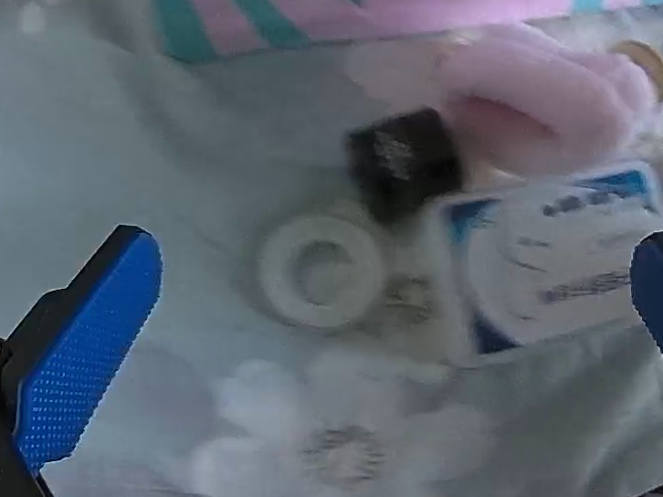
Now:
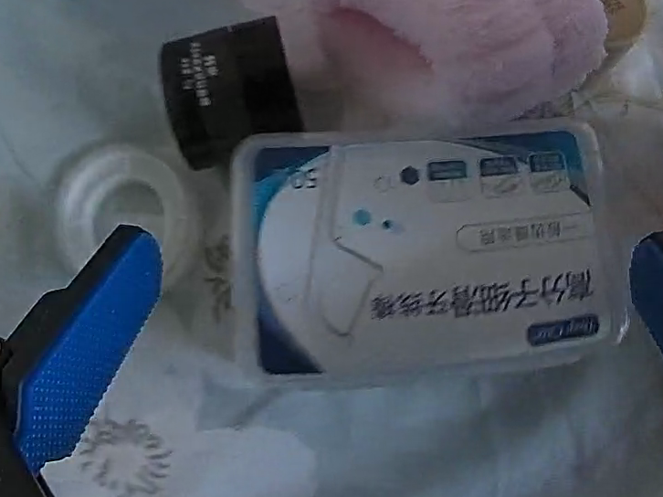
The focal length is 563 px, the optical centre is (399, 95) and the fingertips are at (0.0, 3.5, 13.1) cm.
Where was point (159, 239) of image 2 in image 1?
[349, 282]
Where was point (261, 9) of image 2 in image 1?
[399, 98]
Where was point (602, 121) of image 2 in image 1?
[647, 158]
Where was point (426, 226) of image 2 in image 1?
[565, 241]
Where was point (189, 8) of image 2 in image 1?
[327, 97]
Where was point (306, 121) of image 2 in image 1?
[464, 181]
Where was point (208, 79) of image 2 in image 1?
[404, 160]
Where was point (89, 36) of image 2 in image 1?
[246, 125]
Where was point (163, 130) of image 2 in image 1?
[340, 198]
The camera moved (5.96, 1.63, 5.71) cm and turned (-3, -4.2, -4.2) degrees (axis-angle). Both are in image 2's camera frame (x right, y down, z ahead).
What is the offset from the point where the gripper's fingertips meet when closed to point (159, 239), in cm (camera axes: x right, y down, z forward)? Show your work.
Match in image 1: (349, 282)
Lens distortion: too large to triangulate
Estimated depth ~ 14.1 cm
Right of the camera ~ -6.6 cm
Down from the camera ~ 4.0 cm
From the fingertips = (right, down, depth) - fingertips = (-6.6, 4.0, 14.1) - (0.0, 3.5, 13.1) = (-6.6, 0.5, 1.0) cm
Would the fingertips close on that exact spot? no
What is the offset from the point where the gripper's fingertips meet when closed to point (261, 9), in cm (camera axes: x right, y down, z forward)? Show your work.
Match in image 1: (399, 98)
Lens distortion: small
Without the rotation = (399, 98) rotated by (3, 4.2, 4.2) degrees = (441, 70)
Shift in x = 441 - 261 = 180 px
Pixels from centre = 441 - 399 = 42 px
Depth = (focal length * move right - pixels from centre * move ahead) / shift = (563 * 5.96 - 42 * 5.71) / 180 = (3355.48 - 239.82) / 180 = 3115.66 / 180 = 17.3 cm
Right of the camera ~ -4.4 cm
Down from the camera ~ -2.7 cm
From the fingertips = (right, down, depth) - fingertips = (-4.4, -2.7, 17.3) - (0.0, 3.5, 13.1) = (-4.4, -6.2, 4.2) cm
Would the fingertips close on that exact spot? no
